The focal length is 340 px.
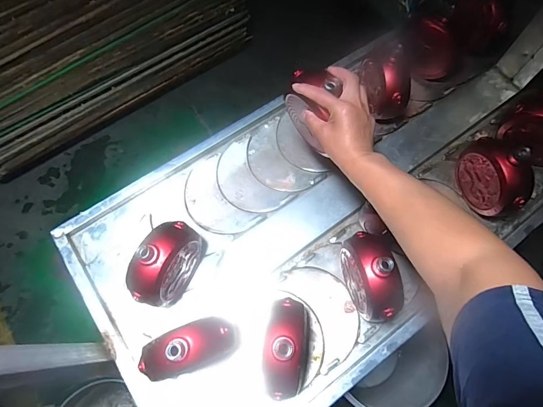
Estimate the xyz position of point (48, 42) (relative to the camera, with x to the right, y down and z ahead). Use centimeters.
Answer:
(-72.3, -52.3, 113.7)

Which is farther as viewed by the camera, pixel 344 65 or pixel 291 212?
pixel 344 65

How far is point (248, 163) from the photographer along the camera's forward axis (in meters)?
0.721

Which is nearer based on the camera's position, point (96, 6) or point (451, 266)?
point (451, 266)

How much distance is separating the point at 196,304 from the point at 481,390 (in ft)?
1.767

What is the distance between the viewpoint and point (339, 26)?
150.2cm

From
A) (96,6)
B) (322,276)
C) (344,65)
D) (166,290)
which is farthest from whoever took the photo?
(96,6)

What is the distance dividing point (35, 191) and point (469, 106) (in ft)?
5.264

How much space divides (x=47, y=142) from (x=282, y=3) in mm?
1114

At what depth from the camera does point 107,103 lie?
1426 mm

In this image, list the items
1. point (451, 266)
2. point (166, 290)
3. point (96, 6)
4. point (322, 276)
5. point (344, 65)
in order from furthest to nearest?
point (96, 6) > point (344, 65) > point (322, 276) > point (166, 290) > point (451, 266)

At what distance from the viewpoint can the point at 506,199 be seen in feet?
1.880

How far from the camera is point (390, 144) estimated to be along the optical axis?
707 millimetres

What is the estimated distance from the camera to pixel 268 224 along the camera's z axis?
0.675 m

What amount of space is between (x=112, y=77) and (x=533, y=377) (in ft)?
4.966

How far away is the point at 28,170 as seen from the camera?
145.1cm

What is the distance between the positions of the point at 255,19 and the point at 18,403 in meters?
1.675

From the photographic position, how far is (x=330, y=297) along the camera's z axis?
2.060 feet

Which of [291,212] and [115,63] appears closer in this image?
[291,212]

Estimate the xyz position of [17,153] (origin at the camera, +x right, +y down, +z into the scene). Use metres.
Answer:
(-0.950, -0.187, 1.316)

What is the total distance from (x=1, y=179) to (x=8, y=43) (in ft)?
1.934

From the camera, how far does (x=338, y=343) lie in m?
0.599

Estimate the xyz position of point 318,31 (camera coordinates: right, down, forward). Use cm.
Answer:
(21.2, -77.4, 152.3)
